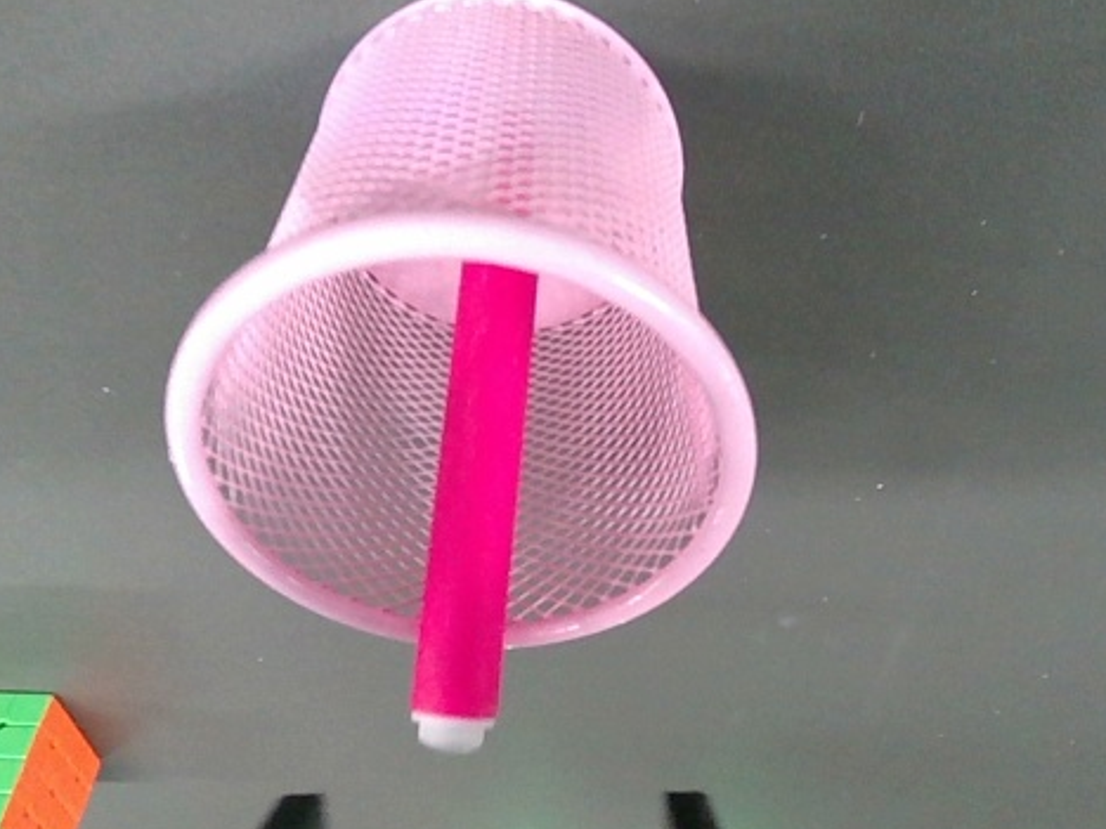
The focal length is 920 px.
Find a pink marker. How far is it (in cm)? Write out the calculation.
Location: (476, 485)
Edges: (434, 504), (517, 512)
Apparent size = √((517 − 434)² + (512 − 504)²) = 83 px
True size ≈ 1.4 cm
Distance = focal length × true size / apparent size = 920 × 1.4 / 83 = 15.5 cm
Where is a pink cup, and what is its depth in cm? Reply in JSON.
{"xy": [582, 175], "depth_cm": 13.0}
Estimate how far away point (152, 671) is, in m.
0.362
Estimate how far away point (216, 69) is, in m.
0.190
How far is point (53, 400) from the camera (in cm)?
25.8
